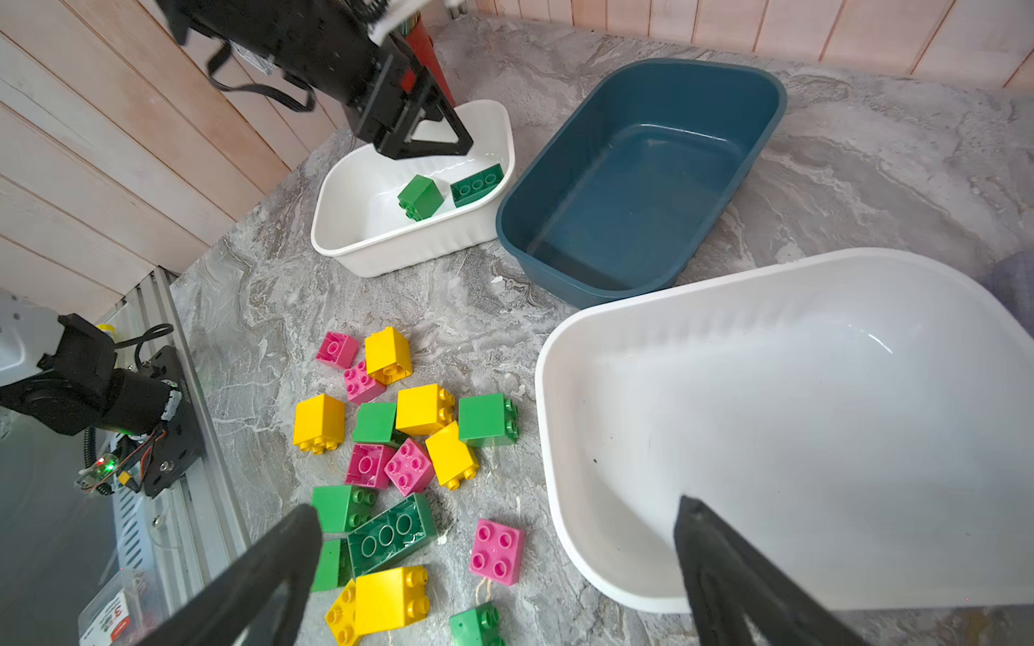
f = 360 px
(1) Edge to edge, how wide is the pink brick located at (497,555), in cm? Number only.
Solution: 3.4
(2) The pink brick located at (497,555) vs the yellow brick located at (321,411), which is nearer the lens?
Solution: pink brick
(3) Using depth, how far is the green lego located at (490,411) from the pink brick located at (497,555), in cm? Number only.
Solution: 9.2
